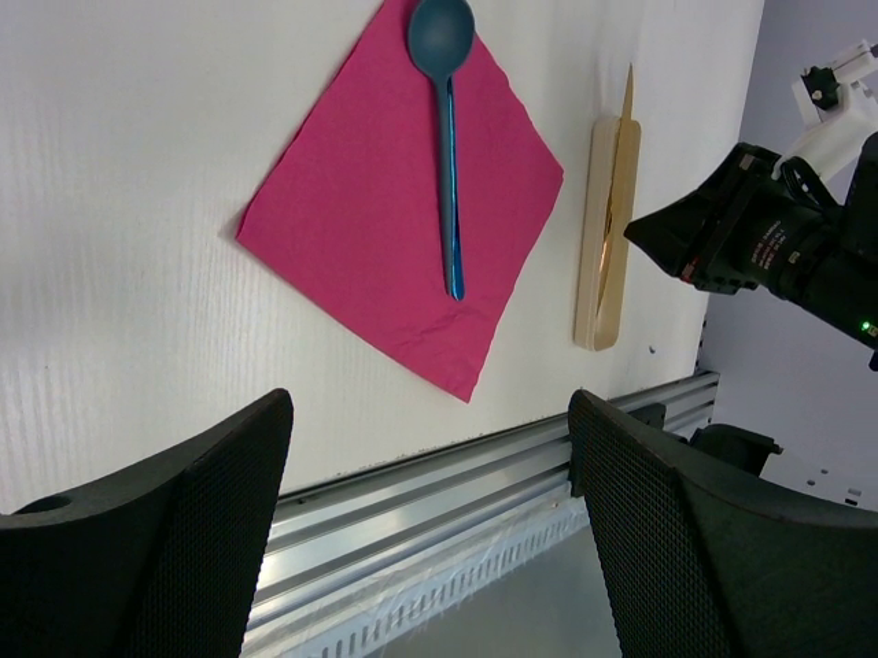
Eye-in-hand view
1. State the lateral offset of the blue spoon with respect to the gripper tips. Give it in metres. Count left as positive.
-0.007
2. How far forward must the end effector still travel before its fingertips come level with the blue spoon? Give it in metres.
0.238
